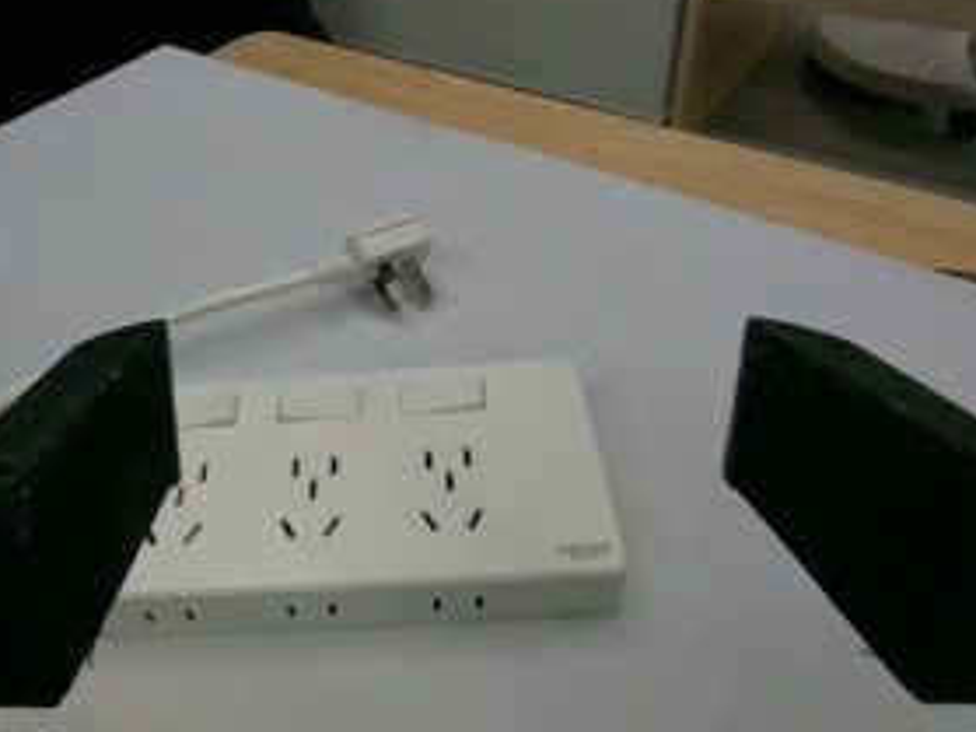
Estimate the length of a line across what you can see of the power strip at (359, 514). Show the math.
Real size ≈ 8.6 cm
Opposite edges: (352, 374), (365, 626)
Apparent size = √((365 - 352)² + (626 - 374)²) = 252 px
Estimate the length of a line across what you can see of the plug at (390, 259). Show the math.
Real size ≈ 3.7 cm
Opposite edges: (384, 221), (398, 304)
Apparent size = √((398 - 384)² + (304 - 221)²) = 84 px
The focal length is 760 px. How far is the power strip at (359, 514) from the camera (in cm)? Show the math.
Distance from the camera = focal length × real size / apparent size = 760 × 8.6 / 252 = 25.9 cm
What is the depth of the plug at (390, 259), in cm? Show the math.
Distance from the camera = focal length × real size / apparent size = 760 × 3.7 / 84 = 33.5 cm
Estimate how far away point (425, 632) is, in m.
0.231
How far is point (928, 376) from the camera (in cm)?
28.5
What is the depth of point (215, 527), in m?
0.237
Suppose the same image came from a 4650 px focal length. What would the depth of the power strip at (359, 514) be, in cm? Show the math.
Distance from the camera = focal length × real size / apparent size = 4650 × 8.6 / 252 = 158.7 cm
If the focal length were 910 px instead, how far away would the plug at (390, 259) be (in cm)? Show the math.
Distance from the camera = focal length × real size / apparent size = 910 × 3.7 / 84 = 40.1 cm
